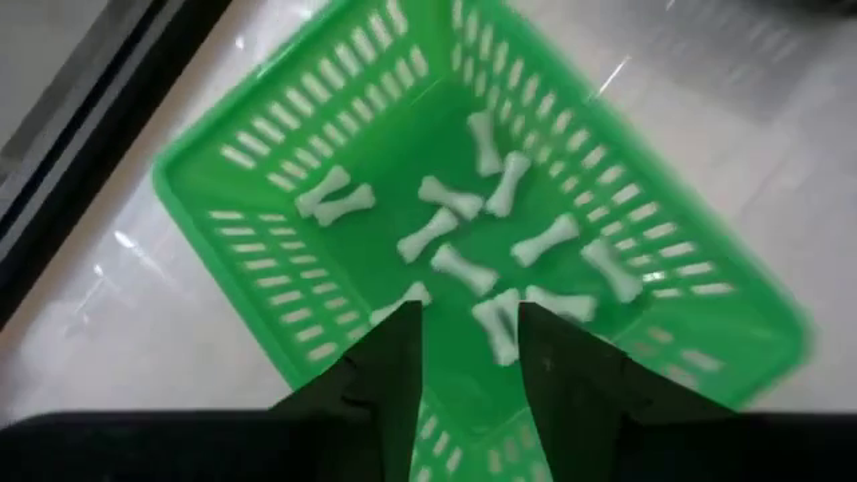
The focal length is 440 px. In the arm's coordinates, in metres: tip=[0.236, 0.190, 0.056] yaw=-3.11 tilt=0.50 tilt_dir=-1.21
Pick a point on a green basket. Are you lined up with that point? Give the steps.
Green basket: at (364, 95)
Where the gripper would land: (485, 312)
Error right in the image ≈ -0.041 m
Error up in the image ≈ 0.079 m
Image right, in the arm's axes = (cos(yaw), sin(yaw)) = (cos(-3.11), sin(-3.11)) = (-1.000, -0.032)
Image up, in the arm's axes = (-sin(yaw), cos(yaw)) = (0.032, -1.000)
Move = error right * image right + error up * image up = -0.041 * (-1.000, -0.032) + 0.079 * (0.032, -1.000) = (0.044, -0.078) m
New position = tip + move = (0.236, 0.190) + (0.044, -0.078) = (0.280, 0.112) m
Length of the move = sqrt(0.044^2 + (-0.078)^2) = 0.090 m
Lined up (within 0.02 m)? 0.090 >= 0.02, so no
